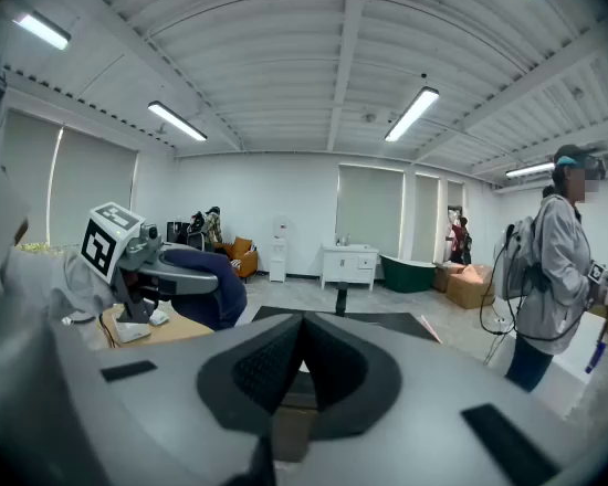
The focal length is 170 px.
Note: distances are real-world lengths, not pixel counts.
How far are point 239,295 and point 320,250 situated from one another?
3202 millimetres

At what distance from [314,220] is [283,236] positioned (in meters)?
0.720

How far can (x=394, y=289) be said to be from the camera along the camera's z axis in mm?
2972

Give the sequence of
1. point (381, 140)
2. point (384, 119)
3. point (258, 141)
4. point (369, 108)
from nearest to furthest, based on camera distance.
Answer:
point (369, 108) < point (384, 119) < point (381, 140) < point (258, 141)

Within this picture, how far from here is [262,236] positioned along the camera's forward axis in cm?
342.1

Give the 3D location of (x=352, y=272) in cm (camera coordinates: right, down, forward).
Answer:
(87.1, 53.7, 295.3)

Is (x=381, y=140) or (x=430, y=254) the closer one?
(x=381, y=140)

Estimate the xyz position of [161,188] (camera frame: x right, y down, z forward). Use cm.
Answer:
(-335.3, -124.4, 310.1)

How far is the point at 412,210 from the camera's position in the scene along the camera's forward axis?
10.685 feet

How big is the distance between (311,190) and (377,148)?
161.0 cm

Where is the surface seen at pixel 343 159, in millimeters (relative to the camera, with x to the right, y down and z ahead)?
(831, -1754, 3215)

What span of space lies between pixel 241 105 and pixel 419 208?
13.083 feet

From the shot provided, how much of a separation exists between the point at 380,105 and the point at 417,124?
74.7cm

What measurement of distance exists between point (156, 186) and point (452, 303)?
21.197 feet

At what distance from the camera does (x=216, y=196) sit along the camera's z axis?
3378 mm

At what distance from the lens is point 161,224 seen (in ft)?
10.530

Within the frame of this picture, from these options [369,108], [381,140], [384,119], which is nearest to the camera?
[369,108]

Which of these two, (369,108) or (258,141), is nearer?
(369,108)

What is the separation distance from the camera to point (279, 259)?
3.161m

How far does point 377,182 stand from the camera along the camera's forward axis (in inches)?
129.18

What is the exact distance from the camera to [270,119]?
7.468 feet

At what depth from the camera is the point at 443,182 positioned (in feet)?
10.263

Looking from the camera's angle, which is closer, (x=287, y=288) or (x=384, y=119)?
(x=384, y=119)
